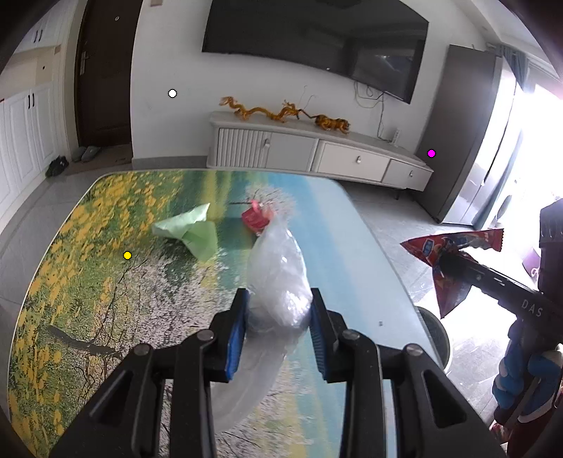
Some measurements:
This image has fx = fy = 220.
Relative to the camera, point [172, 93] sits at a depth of 1.013m.
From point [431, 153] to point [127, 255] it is 2.223m.
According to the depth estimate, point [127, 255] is 0.240m from the camera.
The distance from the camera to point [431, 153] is 1.522m.
